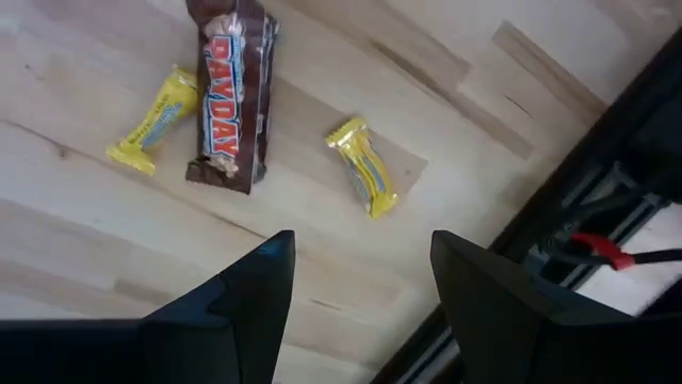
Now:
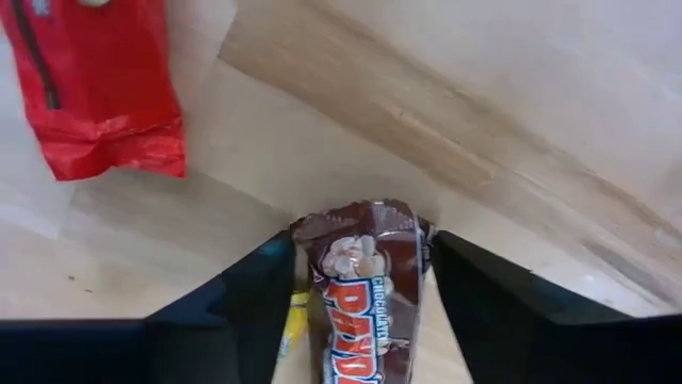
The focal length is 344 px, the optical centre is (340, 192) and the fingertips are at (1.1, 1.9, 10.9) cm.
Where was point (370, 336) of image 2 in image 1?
[231, 80]
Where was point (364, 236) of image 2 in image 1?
[232, 12]
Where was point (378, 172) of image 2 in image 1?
out of view
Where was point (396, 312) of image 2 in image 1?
[247, 60]
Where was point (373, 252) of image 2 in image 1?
[235, 20]
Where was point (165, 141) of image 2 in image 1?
out of view
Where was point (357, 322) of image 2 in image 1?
[223, 67]
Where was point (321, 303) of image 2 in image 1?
[203, 57]
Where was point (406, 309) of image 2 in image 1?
[253, 57]
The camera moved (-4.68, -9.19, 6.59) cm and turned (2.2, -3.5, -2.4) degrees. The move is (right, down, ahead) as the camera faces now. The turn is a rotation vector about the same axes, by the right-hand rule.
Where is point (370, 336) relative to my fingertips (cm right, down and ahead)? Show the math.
In image 1: (231, 80)
Lens distortion: small
With the camera's turn undone = (231, 80) rotated by (-2.2, 3.5, 2.4) degrees = (259, 92)
Shift in y = 92 − 336 = -244 px
Pixels from centre = 92 − 192 = -100 px
Depth = (focal length × move down − pixels from centre × move ahead) ÷ shift = (344 × (-9.19) − (-100) × 6.59) ÷ (-244) = (-3161.36 − (-659)) ÷ (-244) = -2502.36 ÷ (-244) = 10.3 cm
Right of the camera = (x − centre x) × depth ÷ focal length = (370 − 340) × 10.3 ÷ 344 = 0.9 cm
Down from the camera = (y − centre y) × depth ÷ focal length = (336 − 192) × 10.3 ÷ 344 = 4.3 cm
From the fingertips = (right, down, depth) − fingertips = (0.9, 4.3, 10.3) − (1.1, 1.9, 10.9) = (-0.2, 2.4, -0.6) cm
Between the fingers? no
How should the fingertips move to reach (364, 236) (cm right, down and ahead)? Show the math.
In image 1: (232, 12)
Lens distortion: small
With the camera's turn undone = (232, 12) rotated by (-2.2, 3.5, 2.4) degrees = (264, 27)
Shift in y = 27 − 236 = -209 px
Pixels from centre = 27 − 192 = -165 px
Depth = (focal length × move down − pixels from centre × move ahead) ÷ shift = (344 × (-9.19) − (-165) × 6.59) ÷ (-209) = (-3161.36 − (-1087.35)) ÷ (-209) = -2074.01 ÷ (-209) = 9.9 cm
Right of the camera = (x − centre x) × depth ÷ focal length = (364 − 340) × 9.9 ÷ 344 = 0.7 cm
Down from the camera = (y − centre y) × depth ÷ focal length = (236 − 192) × 9.9 ÷ 344 = 1.3 cm
From the fingertips = (right, down, depth) − fingertips = (0.7, 1.3, 9.9) − (1.1, 1.9, 10.9) = (-0.4, -0.6, -1.0) cm
Between the fingers? yes
